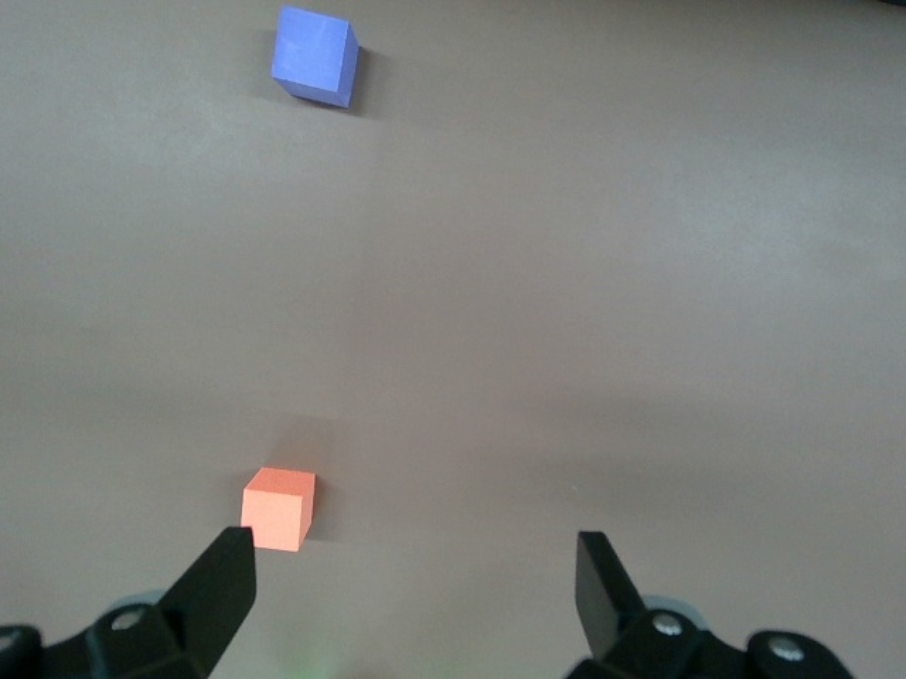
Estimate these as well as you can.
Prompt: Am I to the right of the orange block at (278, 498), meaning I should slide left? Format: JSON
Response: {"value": true}

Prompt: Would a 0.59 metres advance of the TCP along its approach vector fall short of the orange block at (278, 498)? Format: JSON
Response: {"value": false}

